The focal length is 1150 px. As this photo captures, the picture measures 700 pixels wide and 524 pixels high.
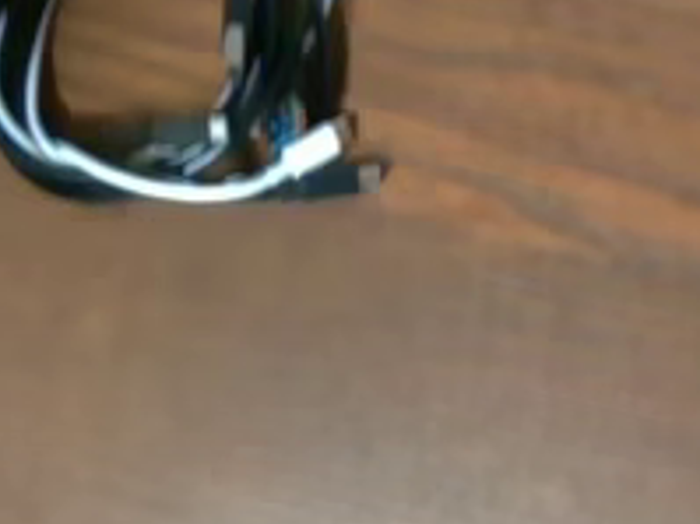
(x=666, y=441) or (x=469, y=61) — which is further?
(x=469, y=61)

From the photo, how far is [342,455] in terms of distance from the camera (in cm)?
34.8

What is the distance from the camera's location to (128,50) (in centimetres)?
39.6

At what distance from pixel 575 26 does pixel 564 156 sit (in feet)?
0.132

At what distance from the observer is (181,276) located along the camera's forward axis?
0.376 metres

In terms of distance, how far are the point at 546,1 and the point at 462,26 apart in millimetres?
27

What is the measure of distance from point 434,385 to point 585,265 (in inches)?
2.26

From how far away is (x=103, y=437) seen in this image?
37.6 centimetres

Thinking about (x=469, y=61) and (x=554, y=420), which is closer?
(x=554, y=420)

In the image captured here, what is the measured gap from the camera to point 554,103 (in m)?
0.344

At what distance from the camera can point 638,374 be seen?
0.322 m

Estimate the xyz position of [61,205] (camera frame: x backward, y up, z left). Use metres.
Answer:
(-0.396, 0.018, 0.097)

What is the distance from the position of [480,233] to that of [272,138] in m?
0.070

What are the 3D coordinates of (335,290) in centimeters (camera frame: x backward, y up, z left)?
(-35.7, -0.9, 0.4)

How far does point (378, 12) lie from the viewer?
0.368 meters

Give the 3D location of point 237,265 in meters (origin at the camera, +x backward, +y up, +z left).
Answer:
(-0.370, -0.002, 0.035)

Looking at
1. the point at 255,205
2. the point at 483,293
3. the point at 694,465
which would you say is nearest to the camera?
the point at 694,465

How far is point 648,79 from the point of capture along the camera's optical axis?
336 millimetres

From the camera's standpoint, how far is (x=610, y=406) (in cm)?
32.4

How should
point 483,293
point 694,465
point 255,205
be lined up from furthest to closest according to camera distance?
point 255,205 > point 483,293 > point 694,465

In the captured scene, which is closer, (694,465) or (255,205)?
(694,465)

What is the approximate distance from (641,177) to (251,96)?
12.0 cm

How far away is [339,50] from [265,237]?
6.4 cm
